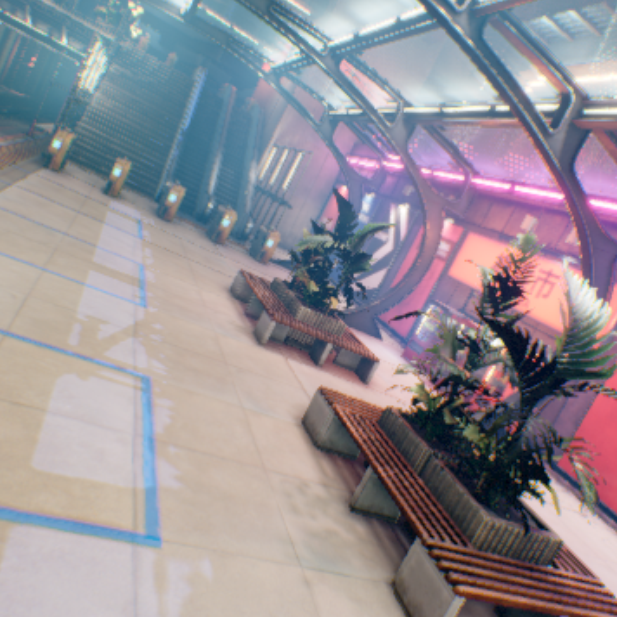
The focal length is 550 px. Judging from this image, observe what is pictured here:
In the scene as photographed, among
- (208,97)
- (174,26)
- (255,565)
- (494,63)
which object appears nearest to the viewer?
(255,565)

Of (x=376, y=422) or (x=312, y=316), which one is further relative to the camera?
(x=312, y=316)

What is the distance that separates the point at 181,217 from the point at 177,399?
1750 cm

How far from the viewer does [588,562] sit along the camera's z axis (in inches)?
325

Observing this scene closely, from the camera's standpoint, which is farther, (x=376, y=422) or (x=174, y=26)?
(x=174, y=26)

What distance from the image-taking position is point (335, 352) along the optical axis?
13477mm

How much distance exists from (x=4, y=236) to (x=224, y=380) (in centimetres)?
488

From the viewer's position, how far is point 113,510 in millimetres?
4586

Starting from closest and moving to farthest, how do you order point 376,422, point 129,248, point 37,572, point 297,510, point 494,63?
point 37,572
point 297,510
point 376,422
point 494,63
point 129,248

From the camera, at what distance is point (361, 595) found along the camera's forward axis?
499cm

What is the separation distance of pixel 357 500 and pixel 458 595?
1.88 metres

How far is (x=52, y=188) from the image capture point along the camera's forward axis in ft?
53.2

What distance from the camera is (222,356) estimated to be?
368 inches

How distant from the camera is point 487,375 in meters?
13.7

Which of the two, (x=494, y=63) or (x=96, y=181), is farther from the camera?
(x=96, y=181)

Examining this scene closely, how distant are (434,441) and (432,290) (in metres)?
12.2

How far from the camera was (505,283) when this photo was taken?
6560 mm

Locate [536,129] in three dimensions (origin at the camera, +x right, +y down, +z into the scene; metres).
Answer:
(4.11, -3.23, 9.62)

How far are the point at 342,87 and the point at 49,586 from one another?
47.4 feet

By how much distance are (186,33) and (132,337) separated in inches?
2368

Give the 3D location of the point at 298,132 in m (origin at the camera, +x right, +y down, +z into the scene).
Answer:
(-0.43, -9.60, 30.00)

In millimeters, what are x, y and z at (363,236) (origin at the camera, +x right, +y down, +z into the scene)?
(1227, -1585, 12016)

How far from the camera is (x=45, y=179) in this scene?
16992 millimetres
